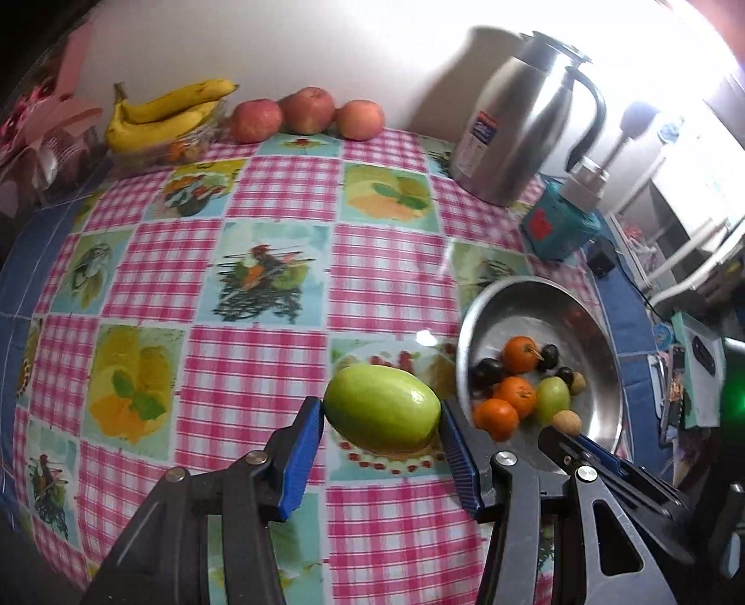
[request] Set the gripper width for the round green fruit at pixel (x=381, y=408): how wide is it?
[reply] roughly 4.5 cm
